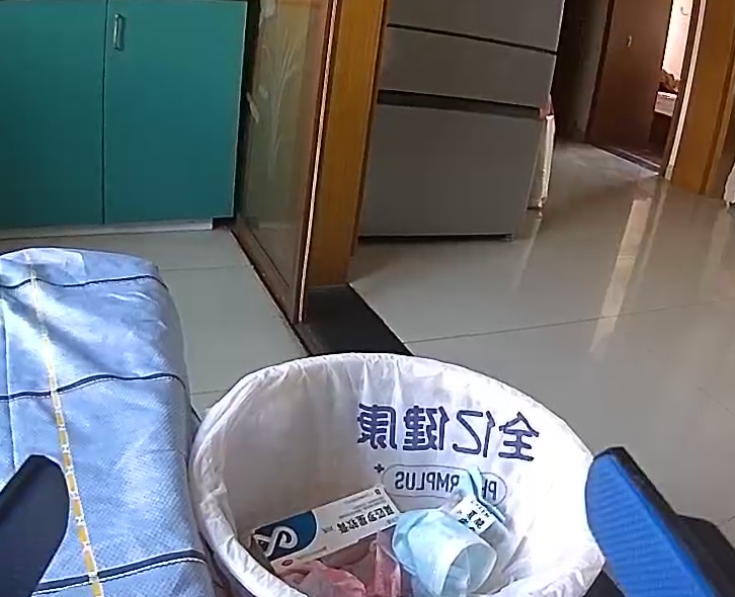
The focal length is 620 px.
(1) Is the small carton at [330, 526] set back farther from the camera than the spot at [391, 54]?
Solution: Nope.
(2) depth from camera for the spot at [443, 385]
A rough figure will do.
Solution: That's 51 centimeters.
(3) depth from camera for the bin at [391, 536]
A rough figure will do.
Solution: It's 48 centimeters away.
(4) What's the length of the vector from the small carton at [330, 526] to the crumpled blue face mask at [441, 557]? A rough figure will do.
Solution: ~9 centimeters
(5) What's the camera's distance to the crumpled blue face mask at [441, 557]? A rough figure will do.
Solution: Close to 42 centimeters.
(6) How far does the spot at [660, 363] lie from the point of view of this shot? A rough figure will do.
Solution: Somewhere near 160 centimeters.
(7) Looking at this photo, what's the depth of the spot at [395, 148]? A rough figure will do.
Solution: That's 192 centimeters.
